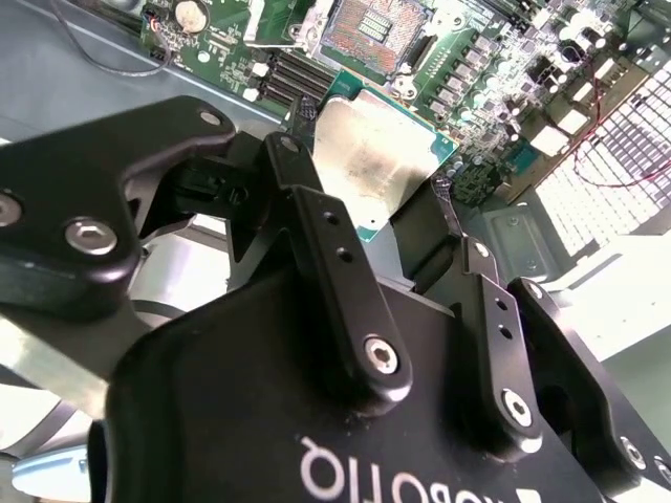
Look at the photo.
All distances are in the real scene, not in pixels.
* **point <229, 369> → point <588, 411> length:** 87 mm
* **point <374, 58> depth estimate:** 291 mm
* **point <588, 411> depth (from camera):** 98 mm
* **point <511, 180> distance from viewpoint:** 348 mm
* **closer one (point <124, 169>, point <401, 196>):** point <124, 169>
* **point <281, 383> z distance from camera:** 65 mm
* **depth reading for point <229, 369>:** 62 mm
